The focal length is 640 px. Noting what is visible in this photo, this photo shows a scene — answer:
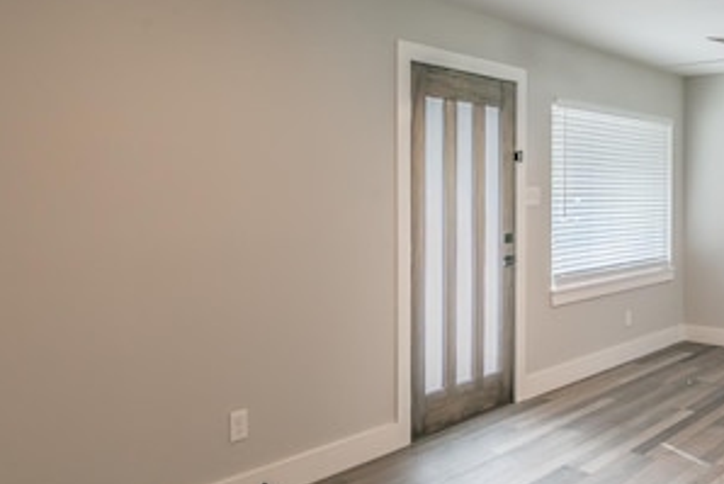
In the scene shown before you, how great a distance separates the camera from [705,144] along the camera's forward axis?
218 inches

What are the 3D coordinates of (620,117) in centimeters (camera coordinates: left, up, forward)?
(-218, 104, 503)

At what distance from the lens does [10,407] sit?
259 cm

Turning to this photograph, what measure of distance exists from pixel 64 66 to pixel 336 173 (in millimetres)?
1252

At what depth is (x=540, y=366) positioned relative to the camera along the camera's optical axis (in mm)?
4471

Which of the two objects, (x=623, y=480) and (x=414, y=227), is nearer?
(x=623, y=480)

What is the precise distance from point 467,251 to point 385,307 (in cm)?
74

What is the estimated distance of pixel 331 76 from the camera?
130 inches

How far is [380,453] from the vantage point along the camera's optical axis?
359 cm

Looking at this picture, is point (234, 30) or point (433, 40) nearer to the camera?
point (234, 30)

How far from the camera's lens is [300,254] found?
326cm

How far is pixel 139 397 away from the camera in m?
2.86

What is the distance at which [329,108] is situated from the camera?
10.8 ft

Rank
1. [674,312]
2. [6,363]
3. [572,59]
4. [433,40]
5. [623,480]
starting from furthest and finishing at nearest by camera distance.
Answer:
[674,312] → [572,59] → [433,40] → [623,480] → [6,363]

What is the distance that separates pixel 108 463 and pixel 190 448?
319 millimetres

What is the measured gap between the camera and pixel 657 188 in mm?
5500

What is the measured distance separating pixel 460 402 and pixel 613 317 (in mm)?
1809

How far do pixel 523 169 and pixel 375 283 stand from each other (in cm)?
145

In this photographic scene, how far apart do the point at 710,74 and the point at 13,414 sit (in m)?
5.68

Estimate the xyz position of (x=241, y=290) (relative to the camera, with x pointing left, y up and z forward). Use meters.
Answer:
(0.50, -0.21, 3.09)

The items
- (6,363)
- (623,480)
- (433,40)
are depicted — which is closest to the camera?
(6,363)

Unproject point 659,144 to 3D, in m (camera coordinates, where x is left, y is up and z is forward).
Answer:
(-2.76, 0.90, 5.50)

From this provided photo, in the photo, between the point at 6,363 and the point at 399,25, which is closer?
the point at 6,363
